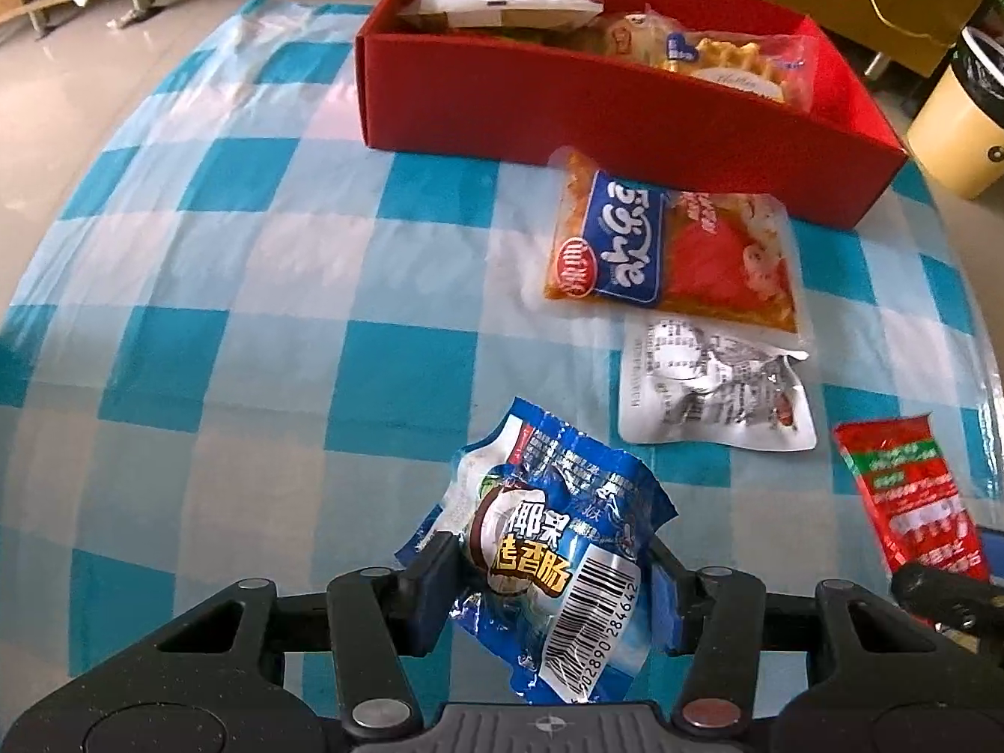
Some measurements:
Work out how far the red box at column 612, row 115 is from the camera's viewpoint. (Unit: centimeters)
23.4

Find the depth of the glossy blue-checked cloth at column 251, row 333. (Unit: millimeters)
209

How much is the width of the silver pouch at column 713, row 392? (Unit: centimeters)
5.0

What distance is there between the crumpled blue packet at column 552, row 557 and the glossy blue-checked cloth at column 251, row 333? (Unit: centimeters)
16.4

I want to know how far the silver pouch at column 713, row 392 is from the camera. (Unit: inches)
8.9

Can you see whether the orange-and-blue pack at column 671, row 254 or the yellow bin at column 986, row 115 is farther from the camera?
yellow bin

